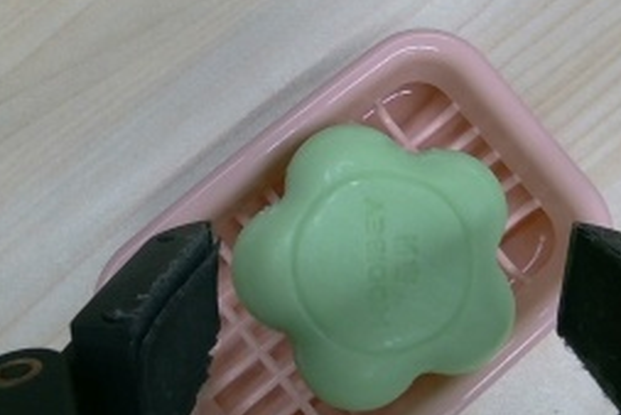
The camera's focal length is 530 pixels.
object width the green soap at pixel (371, 266): 58 mm
the green soap at pixel (371, 266) to the dish at pixel (560, 180) straight line: 61 mm
depth at the green soap at pixel (371, 266): 113 mm
